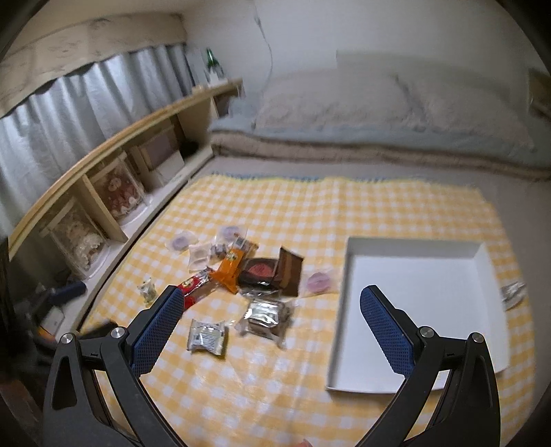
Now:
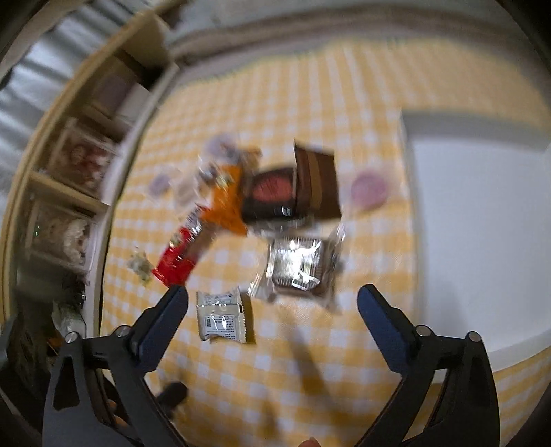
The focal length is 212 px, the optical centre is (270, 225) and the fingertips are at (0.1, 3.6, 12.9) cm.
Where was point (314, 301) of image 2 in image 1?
[270, 339]
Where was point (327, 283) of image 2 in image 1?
[280, 329]
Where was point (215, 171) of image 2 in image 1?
[226, 250]
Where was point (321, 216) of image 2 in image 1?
[285, 293]
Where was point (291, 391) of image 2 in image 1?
[242, 396]
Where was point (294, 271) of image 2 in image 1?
[262, 315]
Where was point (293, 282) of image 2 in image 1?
[261, 322]
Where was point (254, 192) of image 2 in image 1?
[248, 268]
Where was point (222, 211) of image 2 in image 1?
[225, 275]
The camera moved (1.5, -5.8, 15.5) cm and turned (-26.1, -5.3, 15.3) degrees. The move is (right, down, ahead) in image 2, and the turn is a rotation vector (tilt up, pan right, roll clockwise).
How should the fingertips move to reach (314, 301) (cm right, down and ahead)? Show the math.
In image 1: (270, 339)
Lens distortion: too large to triangulate
Depth by eye ≈ 21.3 cm
Right of the camera ≈ 4.7 cm
Down from the camera ≈ 8.1 cm
Offset = (right, down, depth) − fingertips = (4.7, 8.1, 21.3) − (0.1, 3.6, 12.9) = (4.6, 4.5, 8.4) cm
Between the fingers? no
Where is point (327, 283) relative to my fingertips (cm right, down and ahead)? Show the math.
In image 1: (280, 329)
Lens distortion: too large to triangulate
Depth by eye ≈ 20.7 cm
Right of the camera ≈ 5.9 cm
Down from the camera ≈ 6.0 cm
Offset = (right, down, depth) − fingertips = (5.9, 6.0, 20.7) − (0.1, 3.6, 12.9) = (5.8, 2.4, 7.8) cm
Between the fingers? no
